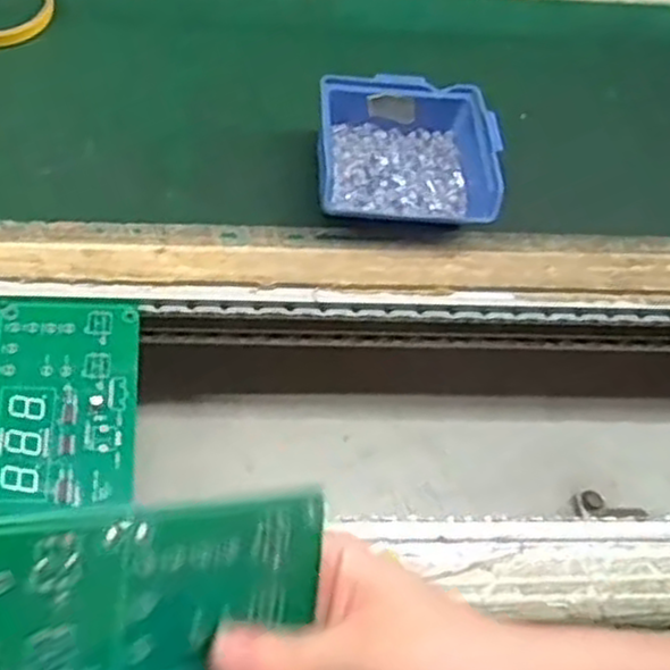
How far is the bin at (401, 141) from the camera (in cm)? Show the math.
Edge pixels: (318, 149), (503, 149)
Actual size ≈ 11.4 cm
Size in pixels = 503 - 318 = 185 px
Focal length ≈ 850 px
Depth = focal length * actual size / size in pixels = 850 * 11.4 / 185 = 52.4 cm
